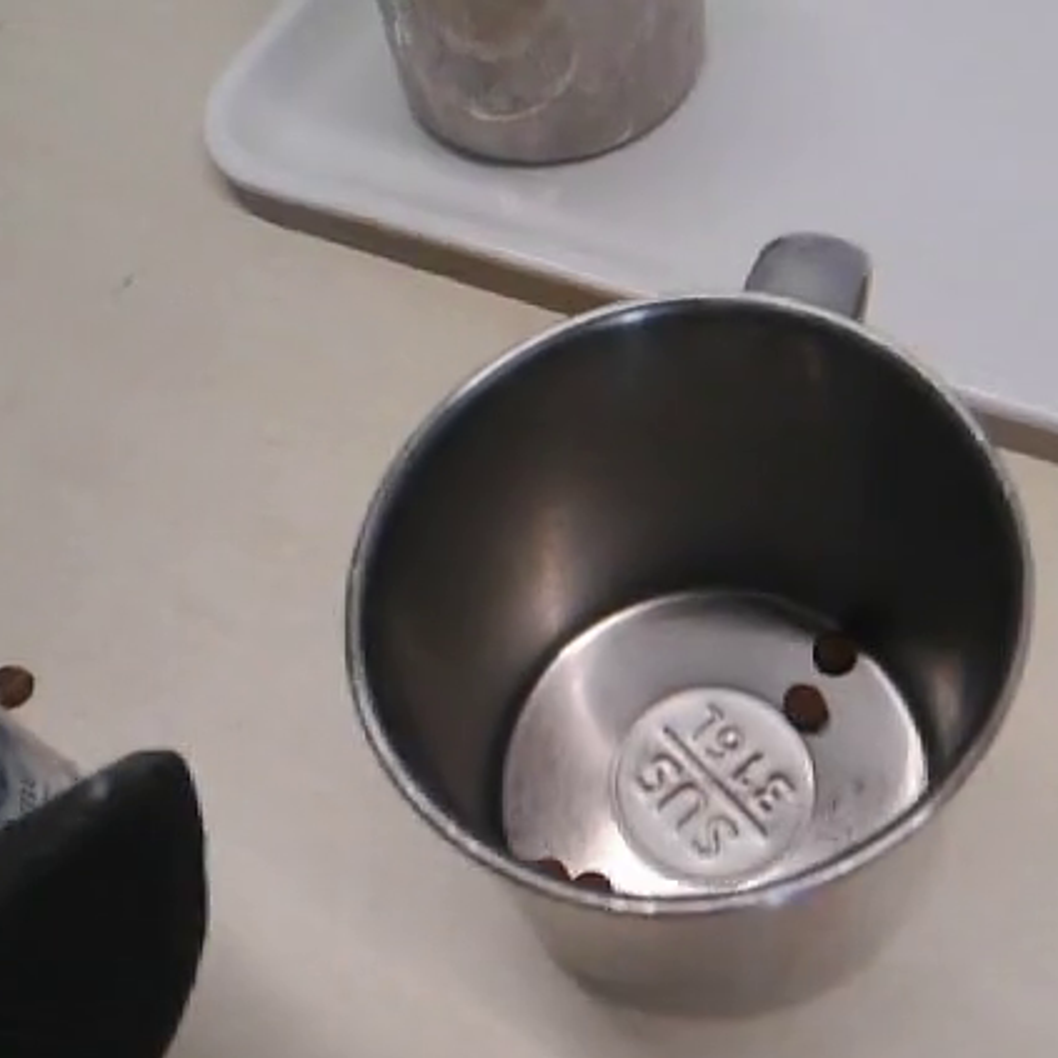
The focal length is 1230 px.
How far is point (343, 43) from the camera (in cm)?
35.2
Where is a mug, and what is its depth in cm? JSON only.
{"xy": [686, 594], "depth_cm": 23.8}
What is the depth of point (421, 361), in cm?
28.8
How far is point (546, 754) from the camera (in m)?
0.231
